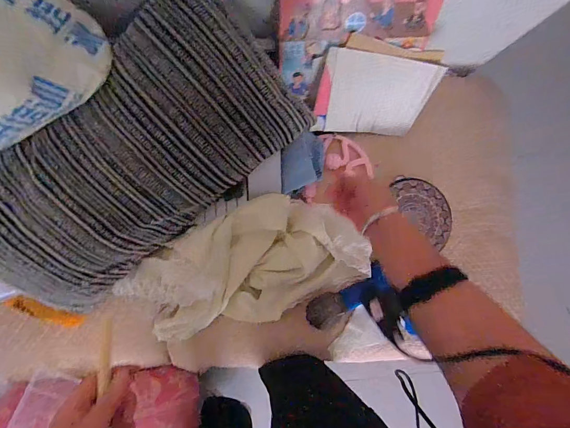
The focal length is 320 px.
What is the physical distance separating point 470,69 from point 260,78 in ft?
2.00

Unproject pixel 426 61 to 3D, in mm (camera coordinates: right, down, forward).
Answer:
(290, -314, 665)

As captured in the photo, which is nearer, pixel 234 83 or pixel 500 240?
pixel 234 83

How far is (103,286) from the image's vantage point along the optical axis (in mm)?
650

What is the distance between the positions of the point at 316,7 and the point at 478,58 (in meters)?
0.48

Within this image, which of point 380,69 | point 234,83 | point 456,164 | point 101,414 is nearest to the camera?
point 101,414

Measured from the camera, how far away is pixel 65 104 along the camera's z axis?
0.49 meters

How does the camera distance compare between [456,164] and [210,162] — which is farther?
[456,164]

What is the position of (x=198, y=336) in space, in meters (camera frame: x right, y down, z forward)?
(-0.204, 0.287, 0.759)

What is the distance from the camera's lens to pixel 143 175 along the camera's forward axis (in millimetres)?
545

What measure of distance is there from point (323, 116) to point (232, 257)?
0.37 m

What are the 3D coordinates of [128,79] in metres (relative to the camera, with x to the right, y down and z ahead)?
(-0.249, -0.214, 0.515)

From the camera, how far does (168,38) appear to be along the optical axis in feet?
1.62

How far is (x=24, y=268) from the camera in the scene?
22.34 inches

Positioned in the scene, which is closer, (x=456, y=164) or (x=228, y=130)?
(x=228, y=130)

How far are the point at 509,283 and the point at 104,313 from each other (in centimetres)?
89.5

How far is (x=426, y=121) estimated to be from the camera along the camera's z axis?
94.0 centimetres

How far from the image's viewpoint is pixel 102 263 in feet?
1.94

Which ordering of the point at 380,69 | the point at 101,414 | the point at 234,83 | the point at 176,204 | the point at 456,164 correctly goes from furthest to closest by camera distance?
the point at 456,164
the point at 380,69
the point at 176,204
the point at 234,83
the point at 101,414

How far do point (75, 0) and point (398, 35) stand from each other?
556 millimetres

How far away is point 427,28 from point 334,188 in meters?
0.36

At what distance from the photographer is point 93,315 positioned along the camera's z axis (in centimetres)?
71.2

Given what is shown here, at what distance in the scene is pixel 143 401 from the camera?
2.443ft
